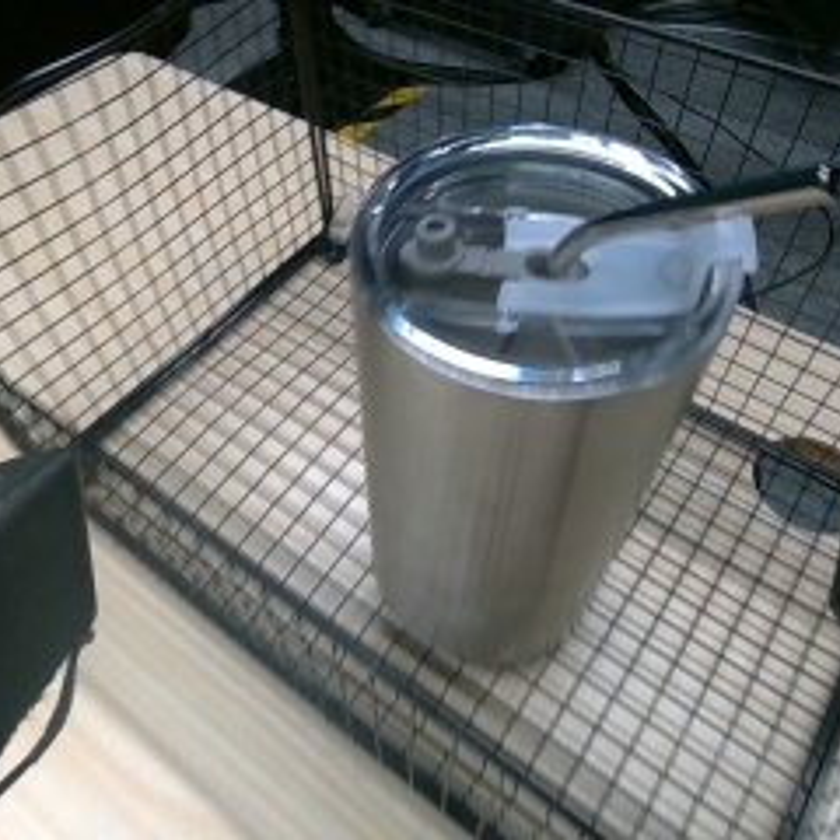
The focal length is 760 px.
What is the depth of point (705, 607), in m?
0.296
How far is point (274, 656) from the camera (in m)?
0.291
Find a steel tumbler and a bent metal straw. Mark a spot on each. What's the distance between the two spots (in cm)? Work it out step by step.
Steel tumbler: at (526, 435), depth ≈ 17.1 cm
Bent metal straw: at (680, 208), depth ≈ 15.3 cm
Offset in the image plane ≈ 5.4 cm
Depth offset = 17.1 - 15.3 = 1.8 cm
Distance = sqrt(offset in the image plane^2 + depth offset^2) = sqrt(5.4^2 + 1.8^2) = 5.7 cm
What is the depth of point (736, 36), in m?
1.682
